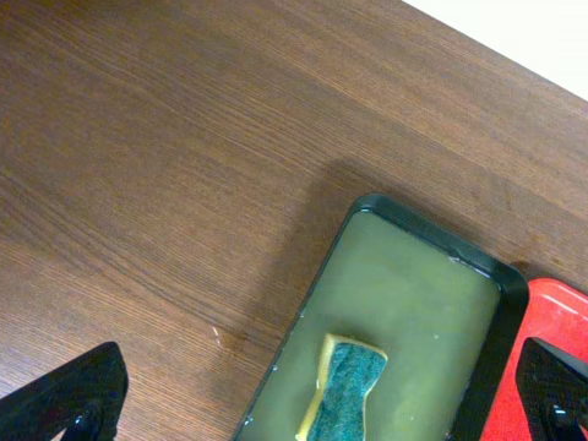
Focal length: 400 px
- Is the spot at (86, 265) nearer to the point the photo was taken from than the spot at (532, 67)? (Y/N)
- Y
